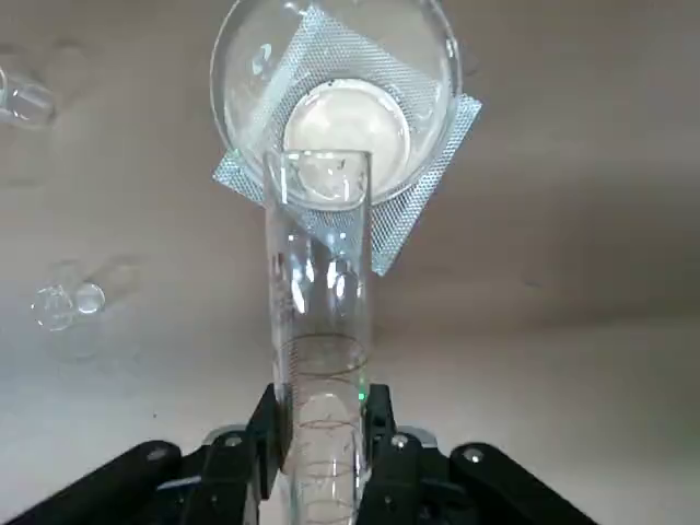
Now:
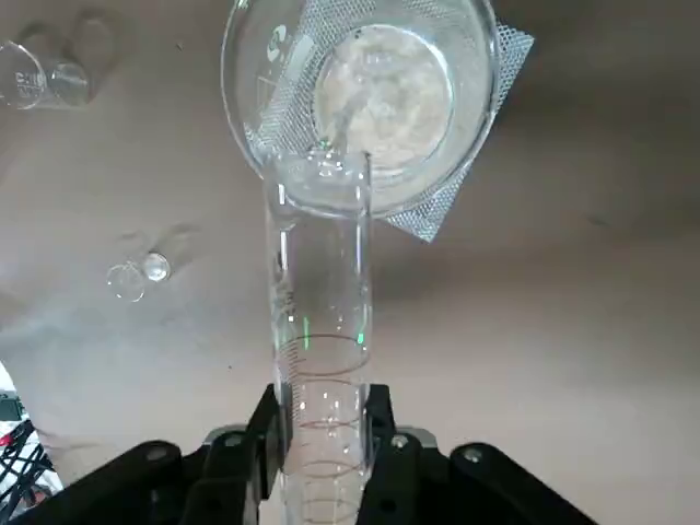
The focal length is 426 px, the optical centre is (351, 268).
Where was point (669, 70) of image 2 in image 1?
[587, 159]
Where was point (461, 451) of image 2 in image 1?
on the gripper
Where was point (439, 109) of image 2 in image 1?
[397, 153]
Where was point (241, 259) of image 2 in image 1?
[184, 297]
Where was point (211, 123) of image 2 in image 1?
[174, 158]
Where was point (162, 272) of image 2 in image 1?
[95, 305]
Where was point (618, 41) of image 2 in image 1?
[546, 130]
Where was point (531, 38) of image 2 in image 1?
[479, 104]
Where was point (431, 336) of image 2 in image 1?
hidden
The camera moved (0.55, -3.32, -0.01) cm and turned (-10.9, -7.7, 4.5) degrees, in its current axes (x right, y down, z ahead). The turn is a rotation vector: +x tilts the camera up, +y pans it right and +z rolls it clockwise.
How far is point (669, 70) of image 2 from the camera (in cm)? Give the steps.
In image 1: (587, 159)
Lens distortion: small
Without the rotation = (587, 159) rotated by (10.9, 7.7, -4.5) degrees = (677, 27)
Parallax in y = 27 - 70 = -43 px
Pixels from centre = 27 - 268 = -241 px
Depth = (focal length × move down - pixels from centre × move ahead) / parallax = (426 × (-3.32) - (-241) × (-0.01)) / (-43) = (-1414.32 - 2.41) / (-43) = -1416.73 / (-43) = 32.9 cm
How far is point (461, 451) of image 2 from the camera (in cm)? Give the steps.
In image 1: it moves with the camera, so can't triangulate
Estimated depth ≈ 10.5 cm
